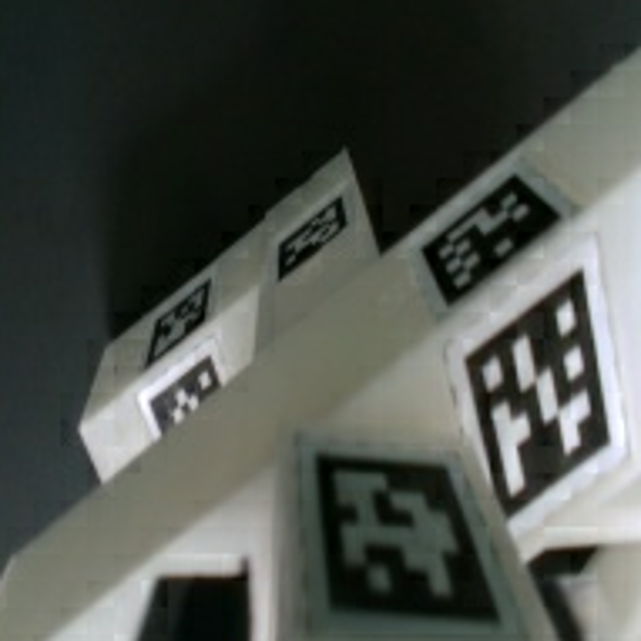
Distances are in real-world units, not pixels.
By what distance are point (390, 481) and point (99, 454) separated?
0.383ft

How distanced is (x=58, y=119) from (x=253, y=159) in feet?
0.20

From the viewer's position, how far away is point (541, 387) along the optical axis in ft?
0.28

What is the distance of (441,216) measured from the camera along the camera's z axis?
0.343 feet

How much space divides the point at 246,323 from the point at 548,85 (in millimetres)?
110

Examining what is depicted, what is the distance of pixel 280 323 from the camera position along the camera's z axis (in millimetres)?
122

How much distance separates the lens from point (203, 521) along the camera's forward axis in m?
0.09

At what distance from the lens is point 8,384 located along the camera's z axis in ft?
0.61

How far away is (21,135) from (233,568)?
0.420 ft

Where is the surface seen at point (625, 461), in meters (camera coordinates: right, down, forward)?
(0.052, 0.013, 0.088)

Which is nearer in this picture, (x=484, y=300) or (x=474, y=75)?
(x=484, y=300)

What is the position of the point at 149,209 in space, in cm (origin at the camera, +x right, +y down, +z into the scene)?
(-5.7, -2.1, 17.8)

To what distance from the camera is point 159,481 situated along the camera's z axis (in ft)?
0.33

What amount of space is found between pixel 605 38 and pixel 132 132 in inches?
6.14

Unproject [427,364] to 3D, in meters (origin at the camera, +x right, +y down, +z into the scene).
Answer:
(0.017, 0.004, 0.084)

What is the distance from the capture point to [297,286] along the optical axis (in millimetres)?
130

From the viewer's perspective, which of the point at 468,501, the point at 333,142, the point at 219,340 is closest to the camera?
the point at 468,501

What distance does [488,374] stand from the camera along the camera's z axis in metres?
0.08

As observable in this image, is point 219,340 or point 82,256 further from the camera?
point 82,256

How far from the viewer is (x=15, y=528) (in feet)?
0.65

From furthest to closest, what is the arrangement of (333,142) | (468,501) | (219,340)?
(333,142) → (219,340) → (468,501)

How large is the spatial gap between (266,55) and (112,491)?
95 millimetres

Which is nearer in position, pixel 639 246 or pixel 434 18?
pixel 639 246
